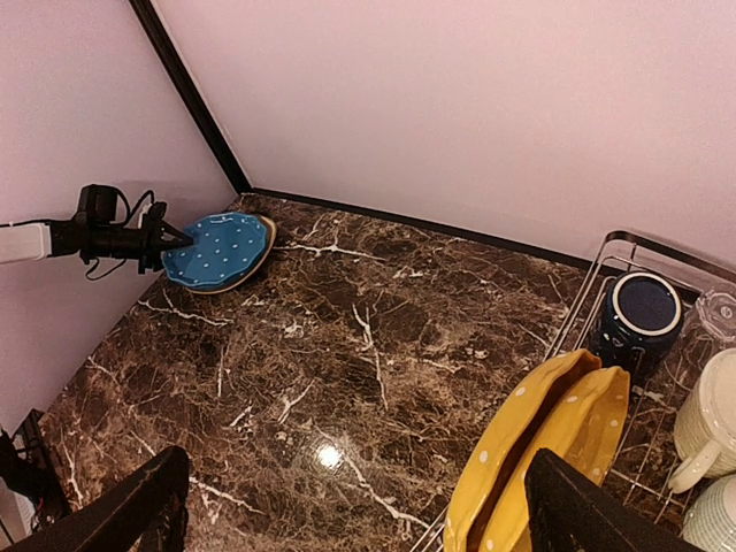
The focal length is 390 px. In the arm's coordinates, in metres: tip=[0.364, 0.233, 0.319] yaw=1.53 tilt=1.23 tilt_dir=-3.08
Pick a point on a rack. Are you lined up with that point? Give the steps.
Rack: at (645, 460)
Spot straight below the gripper: (451, 548)
Offset right in the picture ≈ 0.209 m
Offset up in the picture ≈ 0.044 m
Picture right, in the arm's axes = (cos(yaw), sin(yaw)) = (cos(1.53), sin(1.53)) = (0.041, 0.999)
Picture up, in the arm's axes = (-sin(yaw), cos(yaw)) = (-0.999, 0.041)
Move = offset right × picture right + offset up × picture up = 0.209 × (0.041, 0.999) + 0.044 × (-0.999, 0.041) = (-0.035, 0.211) m
Target = tip + move = (0.364, 0.233) + (-0.035, 0.211) = (0.329, 0.444) m
Distance to move = √((-0.035)² + 0.211²) = 0.214 m
Lined up (within 0.02 m)? 0.214 ≥ 0.02, so no
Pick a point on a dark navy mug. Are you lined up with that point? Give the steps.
Dark navy mug: at (637, 328)
Spot straight below the gripper: (451, 548)
Offset right in the picture ≈ 0.195 m
Offset up in the picture ≈ 0.135 m
Picture right, in the arm's axes = (cos(yaw), sin(yaw)) = (cos(1.53), sin(1.53)) = (0.041, 0.999)
Picture up, in the arm's axes = (-sin(yaw), cos(yaw)) = (-0.999, 0.041)
Move = offset right × picture right + offset up × picture up = 0.195 × (0.041, 0.999) + 0.135 × (-0.999, 0.041) = (-0.127, 0.200) m
Target = tip + move = (0.364, 0.233) + (-0.127, 0.200) = (0.237, 0.433) m
Distance to move = √((-0.127)² + 0.200²) = 0.237 m
Lined up (within 0.02 m)? 0.237 ≥ 0.02, so no
